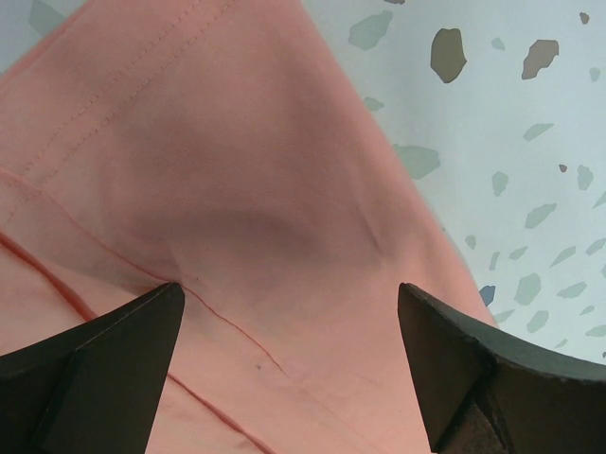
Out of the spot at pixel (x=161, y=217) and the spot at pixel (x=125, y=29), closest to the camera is the spot at pixel (x=125, y=29).
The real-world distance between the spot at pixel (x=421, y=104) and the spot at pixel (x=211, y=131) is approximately 0.081 meters.
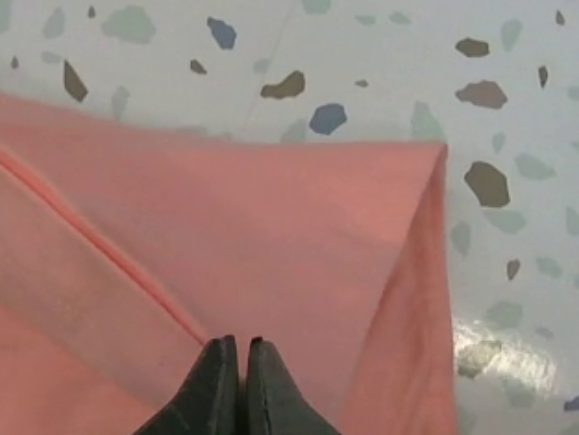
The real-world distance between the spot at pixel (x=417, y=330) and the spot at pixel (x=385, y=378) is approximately 0.023 meters.
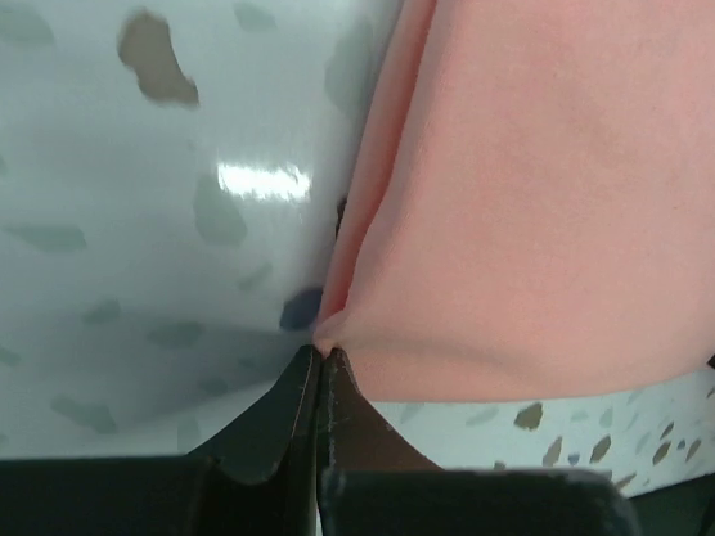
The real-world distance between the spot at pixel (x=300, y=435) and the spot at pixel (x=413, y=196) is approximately 0.074 meters.
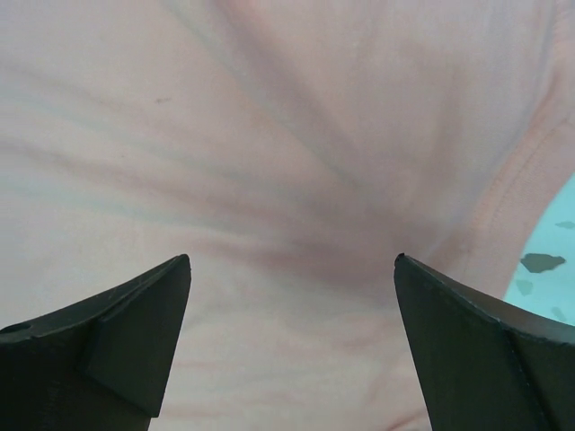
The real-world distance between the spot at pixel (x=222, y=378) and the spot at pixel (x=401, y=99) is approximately 0.210 meters.
